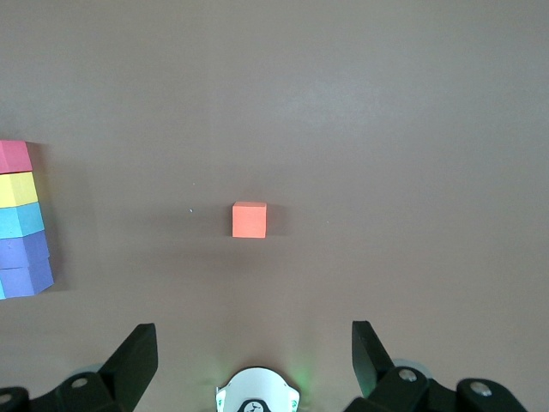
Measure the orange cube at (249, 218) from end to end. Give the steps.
Real size ≈ 6.7 cm
Edge pixels: (249, 202), (249, 237)
Apparent size = 237 − 202 = 35 px
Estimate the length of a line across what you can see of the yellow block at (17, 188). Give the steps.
Real size ≈ 6.1 cm
Edge pixels: (16, 173), (19, 205)
Apparent size = √((19 − 16)² + (205 − 173)²) = 32 px
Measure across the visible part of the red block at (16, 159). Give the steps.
Real size ≈ 6.0 cm
Edge pixels: (16, 141), (16, 172)
Apparent size = 172 − 141 = 31 px
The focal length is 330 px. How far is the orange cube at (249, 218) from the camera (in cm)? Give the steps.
Distance = focal length × real size ÷ apparent size = 330 × 6.7 ÷ 35 = 63.2 cm
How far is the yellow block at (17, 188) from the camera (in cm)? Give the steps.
Distance = focal length × real size ÷ apparent size = 330 × 6.1 ÷ 32 = 62.9 cm
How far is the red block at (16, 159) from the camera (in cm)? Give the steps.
Distance = focal length × real size ÷ apparent size = 330 × 6.0 ÷ 31 = 63.9 cm
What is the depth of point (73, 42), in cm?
62.5
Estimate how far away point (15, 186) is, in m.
0.627
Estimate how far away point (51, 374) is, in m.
0.757
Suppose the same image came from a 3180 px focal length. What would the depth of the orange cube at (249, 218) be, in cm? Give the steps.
Distance = focal length × real size ÷ apparent size = 3180 × 6.7 ÷ 35 = 608.7 cm
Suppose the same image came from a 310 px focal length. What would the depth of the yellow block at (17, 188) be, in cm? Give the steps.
Distance = focal length × real size ÷ apparent size = 310 × 6.1 ÷ 32 = 59.1 cm
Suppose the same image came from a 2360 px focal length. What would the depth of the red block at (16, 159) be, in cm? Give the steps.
Distance = focal length × real size ÷ apparent size = 2360 × 6.0 ÷ 31 = 456.8 cm
